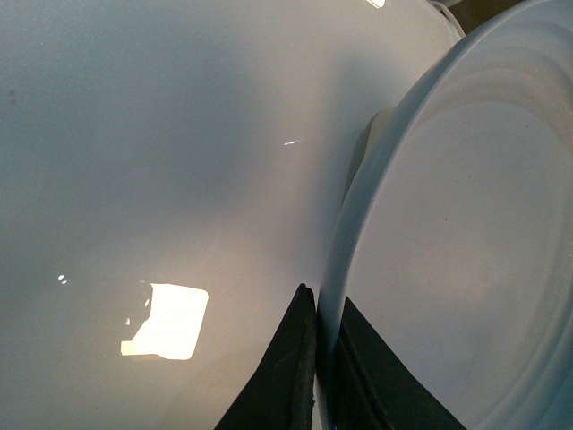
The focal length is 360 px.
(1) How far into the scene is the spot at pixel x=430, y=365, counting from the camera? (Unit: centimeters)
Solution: 14.8 cm
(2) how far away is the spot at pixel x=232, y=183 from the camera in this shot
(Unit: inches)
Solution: 14.5 in
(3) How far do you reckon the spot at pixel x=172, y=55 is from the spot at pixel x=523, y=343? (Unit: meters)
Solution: 0.351 m
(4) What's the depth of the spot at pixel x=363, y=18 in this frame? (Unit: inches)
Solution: 18.4 in
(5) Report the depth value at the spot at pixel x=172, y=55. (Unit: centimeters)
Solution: 33.4 cm
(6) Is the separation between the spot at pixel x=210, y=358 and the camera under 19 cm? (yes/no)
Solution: no
